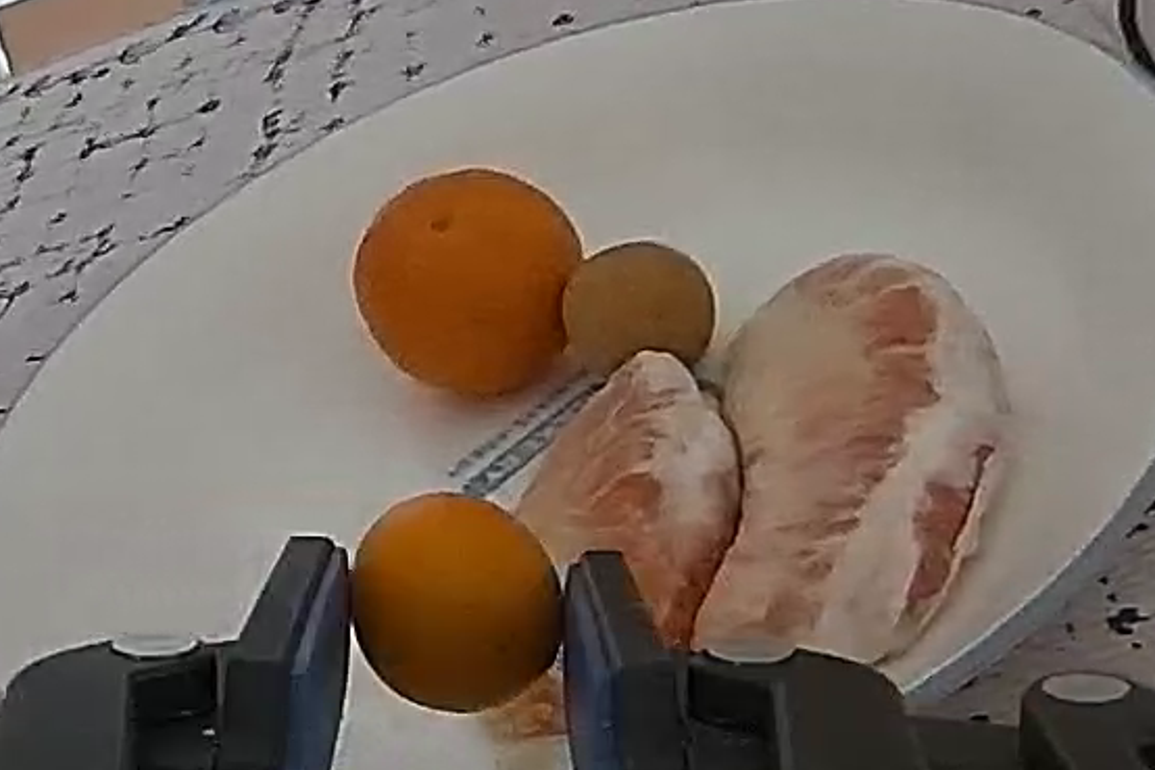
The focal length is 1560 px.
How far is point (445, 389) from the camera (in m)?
0.282
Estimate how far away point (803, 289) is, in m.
0.258
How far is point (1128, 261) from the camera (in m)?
0.214
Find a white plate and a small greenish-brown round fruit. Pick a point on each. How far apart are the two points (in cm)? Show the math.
White plate: at (219, 407), depth ≈ 28.9 cm
Small greenish-brown round fruit: at (636, 293), depth ≈ 26.1 cm
Difference across the image ≈ 7.9 cm
Depth difference = 28.9 - 26.1 = 2.8 cm
Total distance = √(difference across the image² + depth difference²) = √(7.9² + 2.8²) = 8.4 cm
